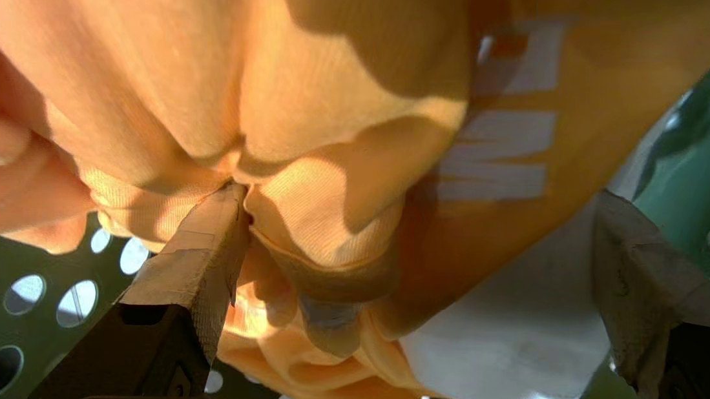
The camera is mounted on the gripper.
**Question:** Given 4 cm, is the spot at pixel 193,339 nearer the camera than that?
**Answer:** no

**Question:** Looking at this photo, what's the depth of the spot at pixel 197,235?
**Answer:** approx. 9.3 cm

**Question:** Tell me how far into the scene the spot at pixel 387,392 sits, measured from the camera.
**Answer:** approx. 14.2 cm

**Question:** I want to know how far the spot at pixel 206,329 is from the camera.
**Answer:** approx. 8.4 cm

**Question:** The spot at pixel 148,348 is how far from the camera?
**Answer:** approx. 6.8 cm

